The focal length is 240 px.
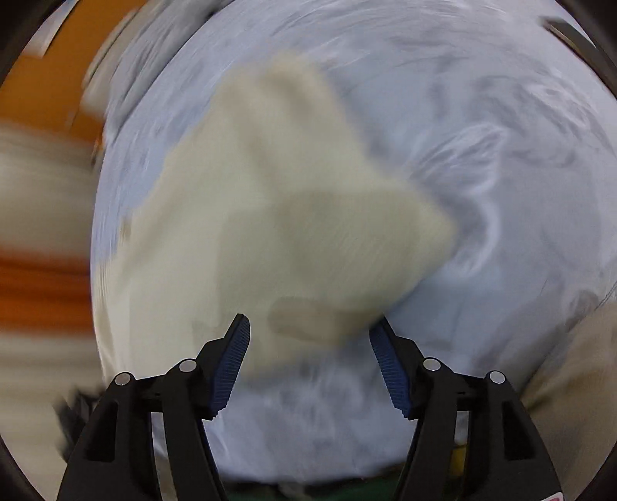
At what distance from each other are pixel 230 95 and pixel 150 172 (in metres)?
0.19

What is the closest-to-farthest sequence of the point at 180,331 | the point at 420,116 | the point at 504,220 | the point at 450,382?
the point at 450,382
the point at 504,220
the point at 420,116
the point at 180,331

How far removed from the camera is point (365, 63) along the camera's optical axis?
13.2cm

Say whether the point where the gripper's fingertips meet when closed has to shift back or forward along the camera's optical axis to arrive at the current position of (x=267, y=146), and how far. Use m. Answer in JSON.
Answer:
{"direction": "forward", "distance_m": 0.032}

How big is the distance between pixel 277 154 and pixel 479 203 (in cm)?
13.0

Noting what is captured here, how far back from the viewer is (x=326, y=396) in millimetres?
122

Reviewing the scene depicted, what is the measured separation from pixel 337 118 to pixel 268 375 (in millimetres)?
175

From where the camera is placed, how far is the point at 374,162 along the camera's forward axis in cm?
12.3

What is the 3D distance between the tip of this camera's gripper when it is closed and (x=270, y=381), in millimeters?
52

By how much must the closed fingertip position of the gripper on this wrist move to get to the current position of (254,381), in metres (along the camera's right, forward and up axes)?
(-0.040, 0.019, -0.048)

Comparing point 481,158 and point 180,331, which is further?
point 180,331

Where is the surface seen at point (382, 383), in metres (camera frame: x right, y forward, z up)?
(0.038, 0.108, -0.064)

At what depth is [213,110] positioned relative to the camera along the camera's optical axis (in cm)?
21.8

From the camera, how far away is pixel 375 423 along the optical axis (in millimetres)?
106

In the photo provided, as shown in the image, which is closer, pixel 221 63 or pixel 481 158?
pixel 481 158

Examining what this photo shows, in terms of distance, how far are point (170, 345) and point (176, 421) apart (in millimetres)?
170

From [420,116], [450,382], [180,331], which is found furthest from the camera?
[180,331]

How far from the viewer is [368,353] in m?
0.11

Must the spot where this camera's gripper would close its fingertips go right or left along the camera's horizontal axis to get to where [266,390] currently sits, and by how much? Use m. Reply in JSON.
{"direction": "left", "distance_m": 0.030}

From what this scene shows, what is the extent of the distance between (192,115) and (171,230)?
172mm

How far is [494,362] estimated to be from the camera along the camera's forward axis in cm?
8.0

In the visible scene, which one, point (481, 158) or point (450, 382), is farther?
point (481, 158)

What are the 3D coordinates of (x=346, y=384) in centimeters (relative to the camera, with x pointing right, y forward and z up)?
(2.0, 11.8, -6.8)

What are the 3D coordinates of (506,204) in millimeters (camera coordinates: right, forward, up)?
(96, 85, 27)

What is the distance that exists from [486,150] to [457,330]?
95mm

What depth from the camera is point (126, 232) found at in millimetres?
261

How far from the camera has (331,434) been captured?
11.7 centimetres
